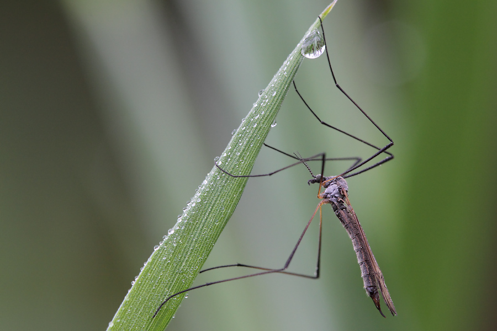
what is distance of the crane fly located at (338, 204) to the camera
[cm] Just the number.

4.9

